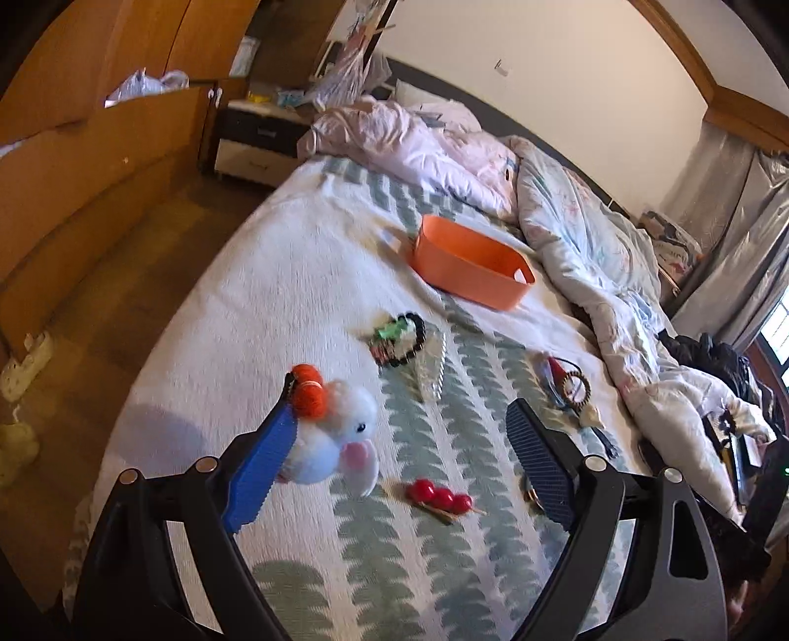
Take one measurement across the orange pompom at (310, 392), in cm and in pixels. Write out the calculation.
True size ≈ 1.3 cm
Edge pixels: (292, 392), (325, 392)
Size in the image = 325 − 292 = 33 px
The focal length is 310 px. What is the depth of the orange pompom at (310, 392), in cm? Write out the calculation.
Distance = focal length × true size / size in the image = 310 × 1.3 / 33 = 12.2 cm
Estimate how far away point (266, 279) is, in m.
0.319
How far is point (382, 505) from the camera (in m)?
0.197
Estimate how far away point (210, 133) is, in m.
1.064
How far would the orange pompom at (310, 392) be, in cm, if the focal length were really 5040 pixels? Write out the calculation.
Distance = focal length × true size / size in the image = 5040 × 1.3 / 33 = 198.5 cm
